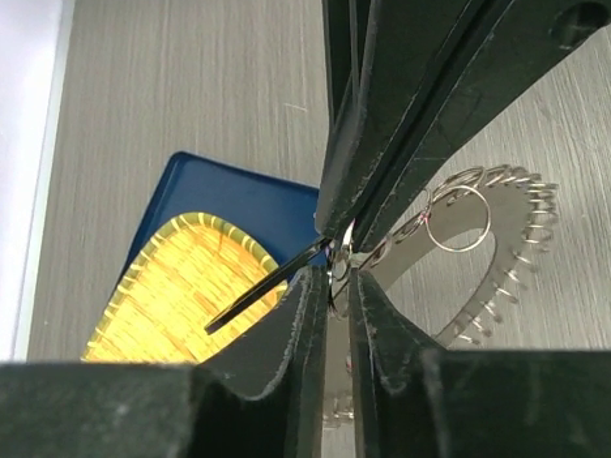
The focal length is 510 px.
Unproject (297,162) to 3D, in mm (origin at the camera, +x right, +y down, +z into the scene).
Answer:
(-8, -67, 517)

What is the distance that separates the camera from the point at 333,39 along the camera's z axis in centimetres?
13.4

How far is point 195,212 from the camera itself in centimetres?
54.4

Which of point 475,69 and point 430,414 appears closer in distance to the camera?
point 430,414

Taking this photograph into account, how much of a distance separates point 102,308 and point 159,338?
3.64 inches

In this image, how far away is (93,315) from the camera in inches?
21.93

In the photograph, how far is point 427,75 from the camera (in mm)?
95

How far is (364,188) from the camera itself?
4.81 inches

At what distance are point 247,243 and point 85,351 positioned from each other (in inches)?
7.45

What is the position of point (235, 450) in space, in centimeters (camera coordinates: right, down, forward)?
(-0.6, 1.9, 4.4)

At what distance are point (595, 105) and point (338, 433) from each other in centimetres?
36.1

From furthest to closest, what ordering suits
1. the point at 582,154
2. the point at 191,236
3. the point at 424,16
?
the point at 191,236
the point at 582,154
the point at 424,16

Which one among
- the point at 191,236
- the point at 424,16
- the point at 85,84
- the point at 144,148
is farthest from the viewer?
the point at 85,84

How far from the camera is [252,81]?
1.853 ft

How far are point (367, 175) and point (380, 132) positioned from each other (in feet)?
0.045

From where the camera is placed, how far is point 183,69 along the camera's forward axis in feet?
1.985

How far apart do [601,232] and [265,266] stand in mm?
285

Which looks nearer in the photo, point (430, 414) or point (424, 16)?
point (430, 414)

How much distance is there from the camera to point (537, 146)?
435mm

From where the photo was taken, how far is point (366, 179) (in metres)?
0.120

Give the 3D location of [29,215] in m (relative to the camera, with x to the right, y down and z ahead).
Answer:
(-0.327, -0.016, 0.633)

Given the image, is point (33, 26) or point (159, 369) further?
point (33, 26)

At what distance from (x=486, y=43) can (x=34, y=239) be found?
0.633 m
